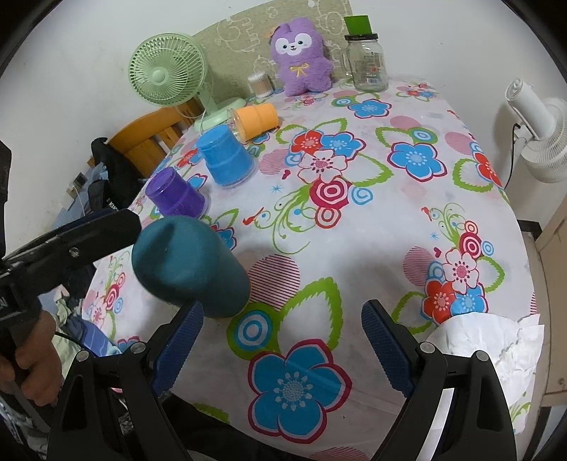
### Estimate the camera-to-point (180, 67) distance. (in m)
0.337 metres

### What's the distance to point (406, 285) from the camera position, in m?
0.161 metres

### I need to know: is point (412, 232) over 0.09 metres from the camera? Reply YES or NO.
YES

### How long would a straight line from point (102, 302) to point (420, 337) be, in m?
0.471 metres

